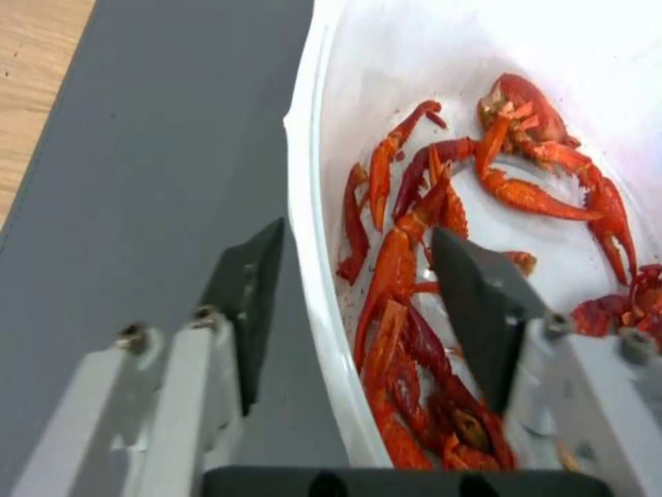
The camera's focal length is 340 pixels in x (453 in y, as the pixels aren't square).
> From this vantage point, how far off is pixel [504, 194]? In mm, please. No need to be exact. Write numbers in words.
One hundred seventy-four millimetres
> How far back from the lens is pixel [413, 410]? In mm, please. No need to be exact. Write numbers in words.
One hundred forty-one millimetres
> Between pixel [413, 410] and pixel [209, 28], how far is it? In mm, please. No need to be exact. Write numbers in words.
Two hundred four millimetres
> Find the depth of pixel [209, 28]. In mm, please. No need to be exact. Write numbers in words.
Two hundred eleven millimetres
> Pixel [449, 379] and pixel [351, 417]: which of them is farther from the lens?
Pixel [449, 379]
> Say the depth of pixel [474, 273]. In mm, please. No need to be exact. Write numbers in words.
Ninety-six millimetres
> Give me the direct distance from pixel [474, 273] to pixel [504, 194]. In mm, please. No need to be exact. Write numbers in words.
Ninety-six millimetres
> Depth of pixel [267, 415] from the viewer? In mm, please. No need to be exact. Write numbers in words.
One hundred fifty-seven millimetres
